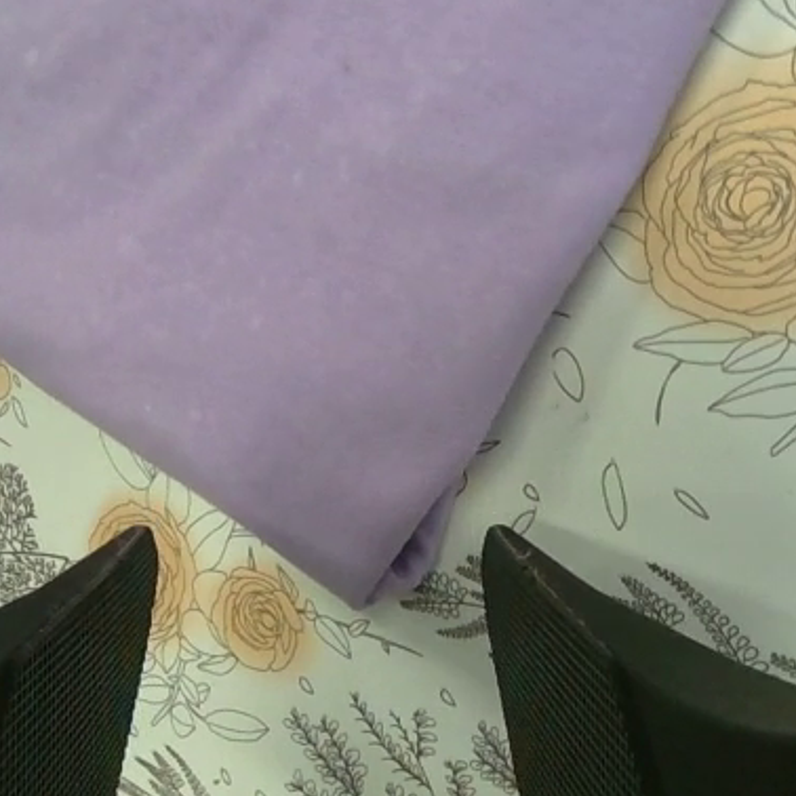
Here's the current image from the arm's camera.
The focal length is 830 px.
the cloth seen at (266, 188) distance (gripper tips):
0.081 m.
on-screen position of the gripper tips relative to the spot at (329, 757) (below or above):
Above.
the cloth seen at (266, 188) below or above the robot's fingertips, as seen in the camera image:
Above.
